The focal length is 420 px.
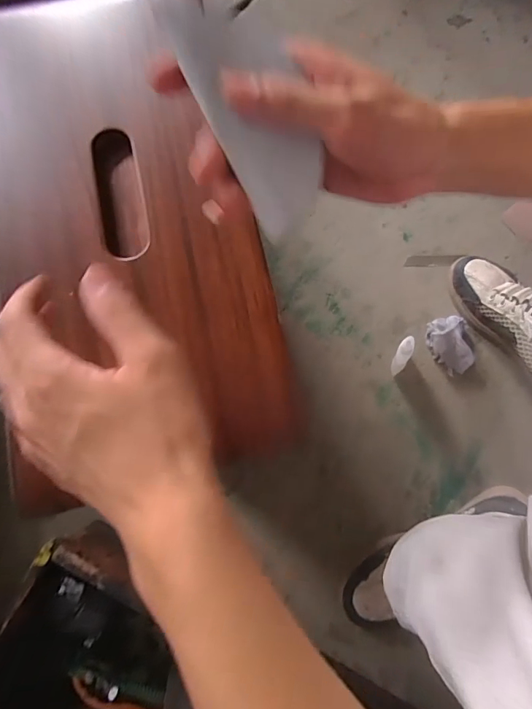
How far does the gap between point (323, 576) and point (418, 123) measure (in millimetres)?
572

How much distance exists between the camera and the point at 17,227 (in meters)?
0.372

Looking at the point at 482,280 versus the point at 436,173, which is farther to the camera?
the point at 482,280

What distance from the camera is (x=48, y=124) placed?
0.384 m

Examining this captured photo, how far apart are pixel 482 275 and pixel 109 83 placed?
0.512 metres

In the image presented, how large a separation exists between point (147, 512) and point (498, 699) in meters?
0.171

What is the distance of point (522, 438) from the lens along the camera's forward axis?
0.568 meters

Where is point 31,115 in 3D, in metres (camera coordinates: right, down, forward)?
(-0.195, -0.207, 0.388)

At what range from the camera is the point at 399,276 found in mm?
649

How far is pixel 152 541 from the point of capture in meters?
0.192

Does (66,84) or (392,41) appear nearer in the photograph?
(66,84)

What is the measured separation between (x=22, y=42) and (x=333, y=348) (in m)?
0.484

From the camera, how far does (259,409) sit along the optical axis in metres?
0.318

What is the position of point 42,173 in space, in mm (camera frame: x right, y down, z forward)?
(-180, -152, 378)

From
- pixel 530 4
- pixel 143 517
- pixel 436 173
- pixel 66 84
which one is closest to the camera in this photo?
pixel 143 517

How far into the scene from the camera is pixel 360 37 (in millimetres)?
759

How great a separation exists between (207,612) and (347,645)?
1.598 feet

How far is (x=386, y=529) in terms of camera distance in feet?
1.926

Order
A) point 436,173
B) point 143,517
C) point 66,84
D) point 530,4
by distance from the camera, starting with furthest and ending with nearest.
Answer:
point 530,4 > point 66,84 > point 436,173 > point 143,517

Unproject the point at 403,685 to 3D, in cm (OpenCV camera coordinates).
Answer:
(18.1, 41.7, 52.9)

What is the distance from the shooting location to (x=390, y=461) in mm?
585

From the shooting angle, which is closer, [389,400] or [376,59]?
[389,400]

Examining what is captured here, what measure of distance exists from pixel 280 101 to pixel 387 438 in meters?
0.485
